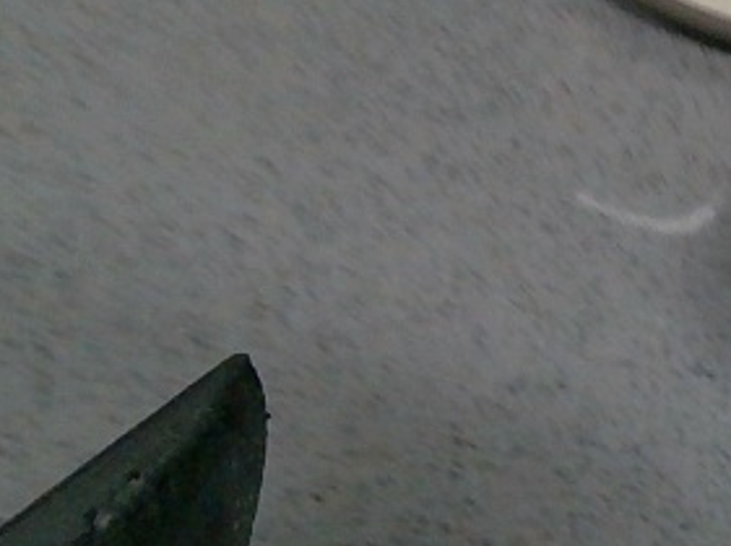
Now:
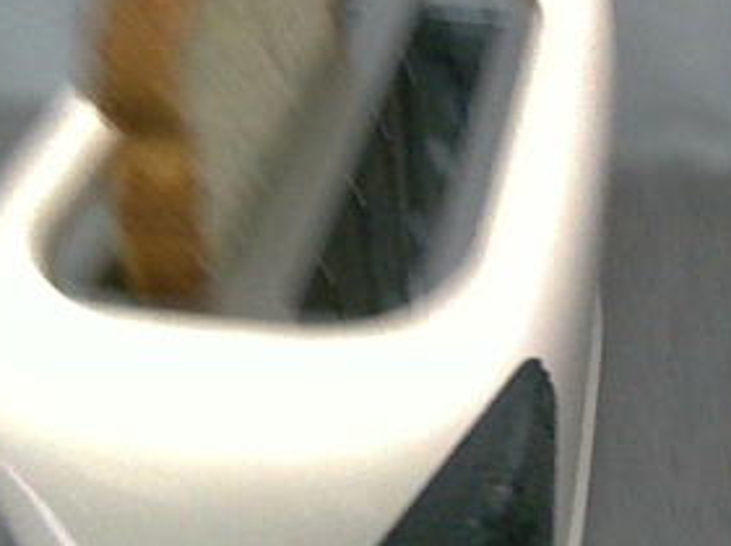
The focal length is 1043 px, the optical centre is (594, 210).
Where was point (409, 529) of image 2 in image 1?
on the gripper
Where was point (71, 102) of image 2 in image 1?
out of view
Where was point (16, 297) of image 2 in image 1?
out of view
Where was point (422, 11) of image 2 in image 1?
out of view
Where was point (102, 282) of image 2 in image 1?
out of view
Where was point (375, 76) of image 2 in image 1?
out of view
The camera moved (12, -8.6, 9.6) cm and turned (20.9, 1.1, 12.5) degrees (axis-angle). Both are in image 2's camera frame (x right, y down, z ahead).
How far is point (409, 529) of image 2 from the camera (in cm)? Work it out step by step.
Same point in image 1: it moves with the camera, so can't triangulate
Depth by eye ≈ 7.6 cm
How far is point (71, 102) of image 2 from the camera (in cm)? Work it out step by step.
Same point in image 1: out of view, so can't triangulate
Depth by eye ≈ 24.3 cm
